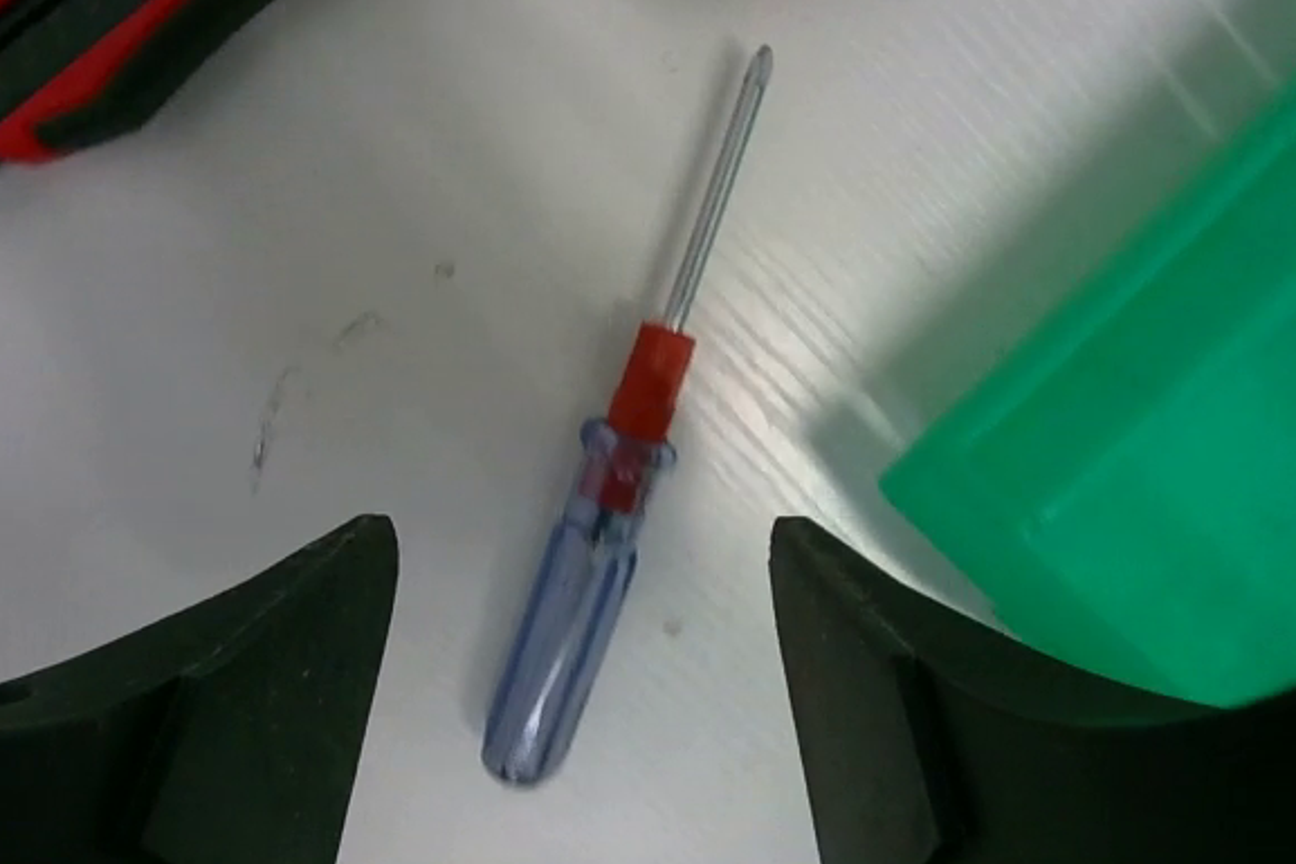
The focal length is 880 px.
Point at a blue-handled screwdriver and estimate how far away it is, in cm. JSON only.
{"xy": [591, 559], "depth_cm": 18.0}
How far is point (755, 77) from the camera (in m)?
0.173
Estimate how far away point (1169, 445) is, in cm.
19.7
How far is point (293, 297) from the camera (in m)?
0.176
